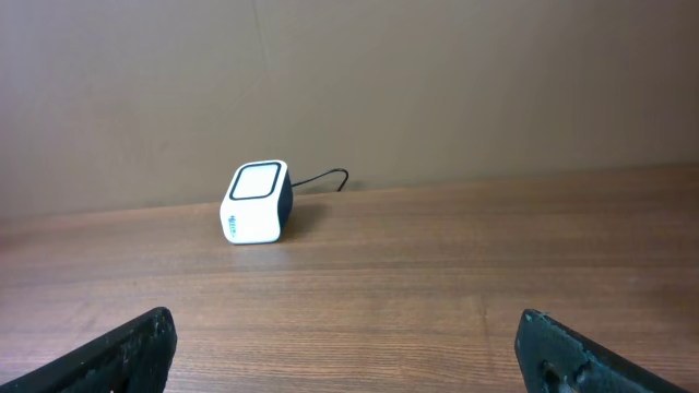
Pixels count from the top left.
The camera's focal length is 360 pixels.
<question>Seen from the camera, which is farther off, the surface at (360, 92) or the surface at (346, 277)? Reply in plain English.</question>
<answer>Looks like the surface at (360, 92).</answer>
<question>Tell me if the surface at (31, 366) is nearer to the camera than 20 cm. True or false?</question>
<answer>false</answer>
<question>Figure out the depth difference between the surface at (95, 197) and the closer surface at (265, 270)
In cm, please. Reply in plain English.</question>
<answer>The gap is 29.1 cm.</answer>
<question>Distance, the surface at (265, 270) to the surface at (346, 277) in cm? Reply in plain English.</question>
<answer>Just about 11.3 cm.</answer>
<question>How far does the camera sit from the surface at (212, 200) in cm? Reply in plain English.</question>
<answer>Close to 72.3 cm.</answer>
